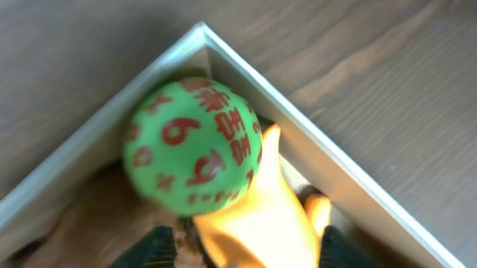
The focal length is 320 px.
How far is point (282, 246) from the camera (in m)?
0.167
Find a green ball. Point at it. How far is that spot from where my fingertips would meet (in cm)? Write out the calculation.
Where the fingertips would meet: pixel (237, 243), depth ≈ 9.5 cm
Green ball: pixel (192, 152), depth ≈ 12.9 cm
Forward = object depth - fingertip depth = 12.9 - 9.5 = 3.4 cm
Right of the fingertips ≈ -1.8 cm
Down from the fingertips ≈ -2.4 cm
Straight-line distance = √(forward² + right² + down²) = √(3.4² + (-1.8)² + (-2.4)²) = 4.5 cm
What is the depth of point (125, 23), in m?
0.252
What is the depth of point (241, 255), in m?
0.167
